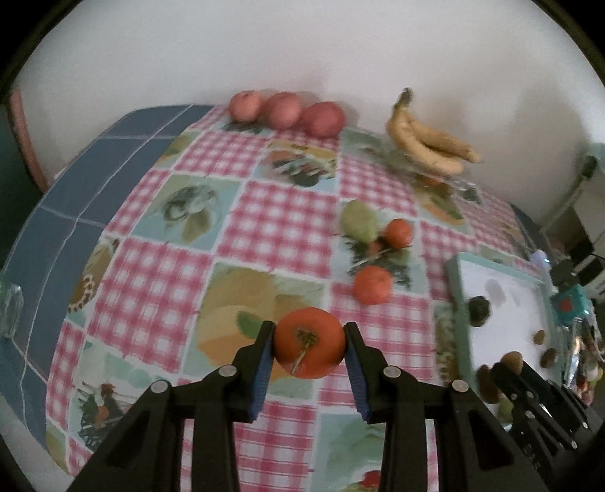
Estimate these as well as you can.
shallower of the spot at <236, 400> and the spot at <327, 159> = the spot at <236, 400>
farther from lens, the spot at <361, 395> or the spot at <477, 258> = the spot at <477, 258>
closer one (the spot at <212, 362>, the spot at <355, 261>) = the spot at <212, 362>
the spot at <236, 400> ↔ the spot at <477, 258> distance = 0.338 m
the spot at <180, 179> distance from lens = 0.279 m
